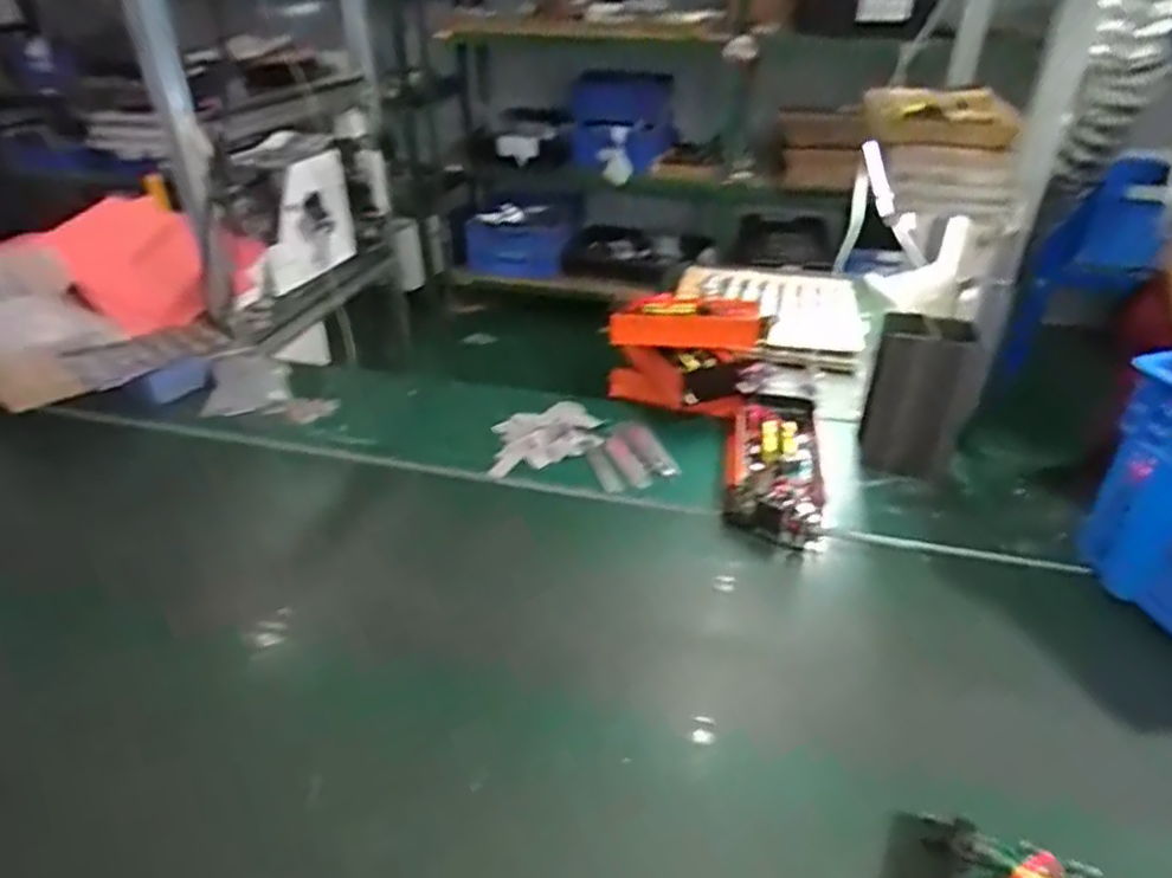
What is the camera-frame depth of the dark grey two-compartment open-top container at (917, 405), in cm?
119.4
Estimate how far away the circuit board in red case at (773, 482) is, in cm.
119.0
